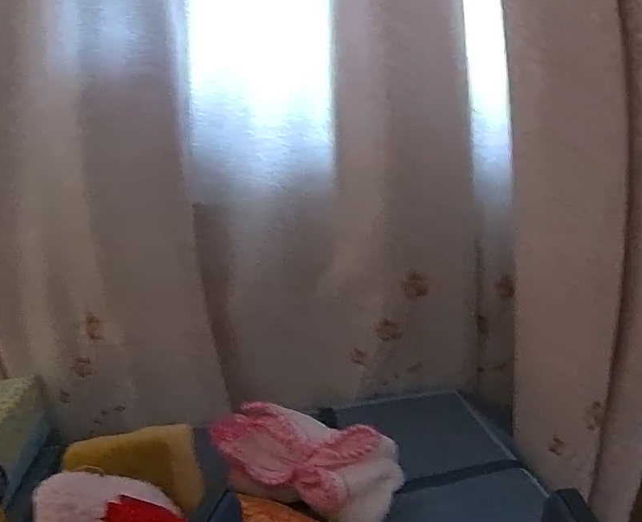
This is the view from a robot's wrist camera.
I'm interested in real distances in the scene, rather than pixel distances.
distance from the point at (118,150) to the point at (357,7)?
About 16.8 cm
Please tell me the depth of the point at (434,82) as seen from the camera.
About 29.7 cm
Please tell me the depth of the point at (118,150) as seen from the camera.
About 29.0 cm
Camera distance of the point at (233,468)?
About 25.2 cm
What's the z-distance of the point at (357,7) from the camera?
About 28.4 cm
